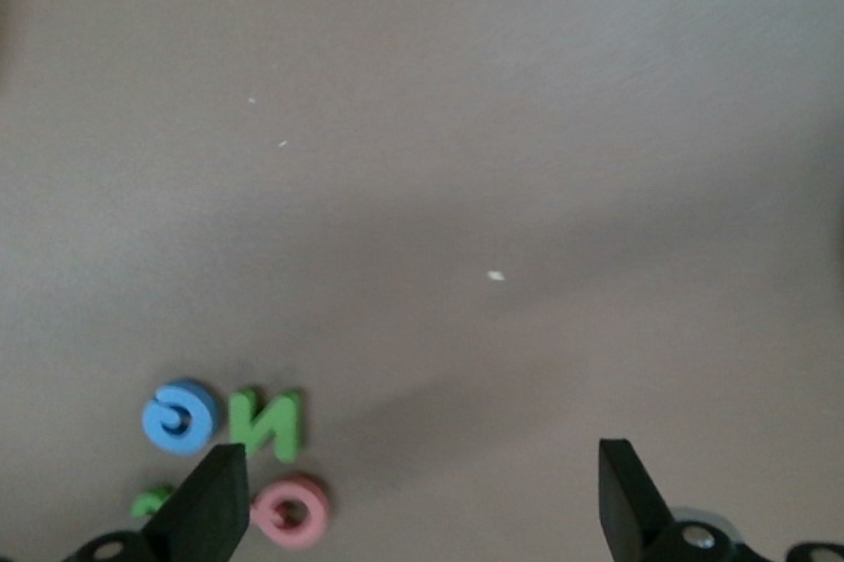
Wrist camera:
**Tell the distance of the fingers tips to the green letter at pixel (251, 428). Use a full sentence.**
The Euclidean distance from the gripper fingertips to the green letter at pixel (251, 428) is 14 cm.

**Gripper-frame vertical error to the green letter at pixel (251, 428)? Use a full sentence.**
The TCP, moving up or down in the gripper's frame to center on the green letter at pixel (251, 428), needs to go 4 cm down.

